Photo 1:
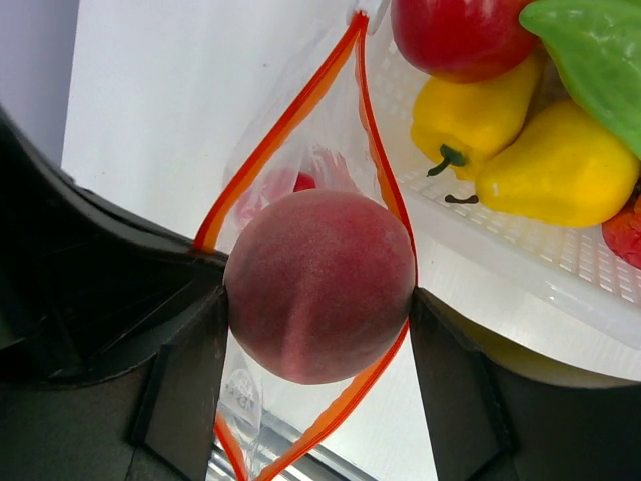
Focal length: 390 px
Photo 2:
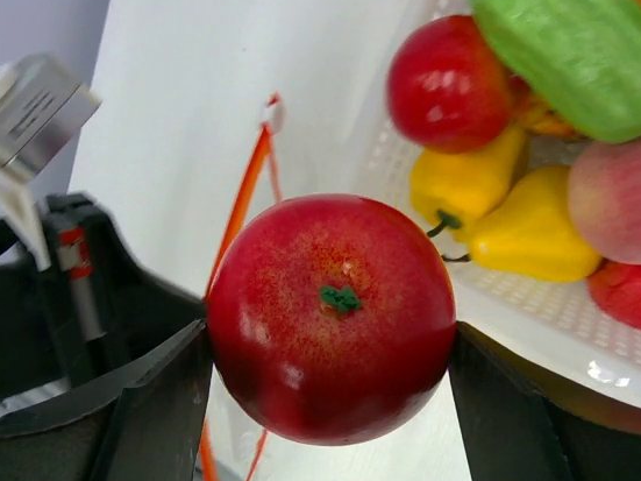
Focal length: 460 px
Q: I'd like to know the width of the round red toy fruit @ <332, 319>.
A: 6.7 cm
